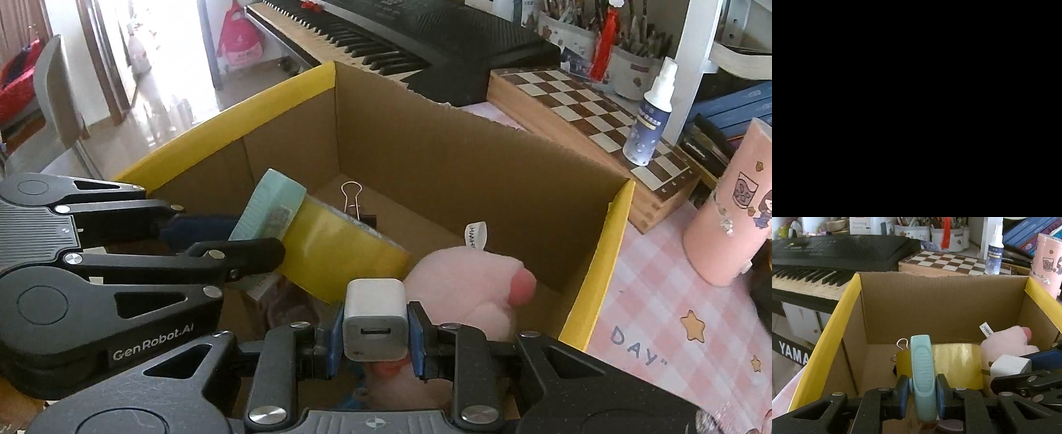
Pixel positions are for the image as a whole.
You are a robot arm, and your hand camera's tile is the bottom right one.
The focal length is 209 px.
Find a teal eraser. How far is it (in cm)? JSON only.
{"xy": [921, 376], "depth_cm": 13.2}
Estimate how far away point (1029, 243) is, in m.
0.534
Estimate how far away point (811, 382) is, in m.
0.112
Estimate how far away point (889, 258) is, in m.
0.510
